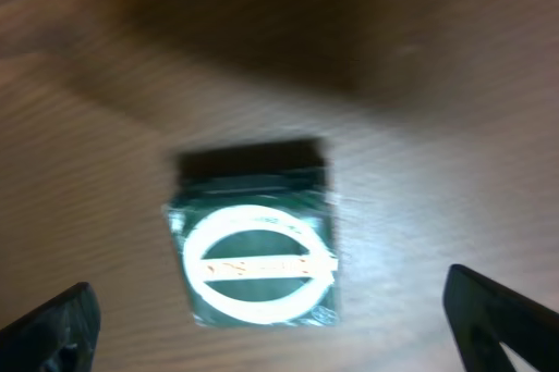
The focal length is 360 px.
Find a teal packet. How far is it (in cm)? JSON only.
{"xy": [248, 219], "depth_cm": 13.2}
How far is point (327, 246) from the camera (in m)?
0.13
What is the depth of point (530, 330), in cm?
6.5
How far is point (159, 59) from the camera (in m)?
0.14
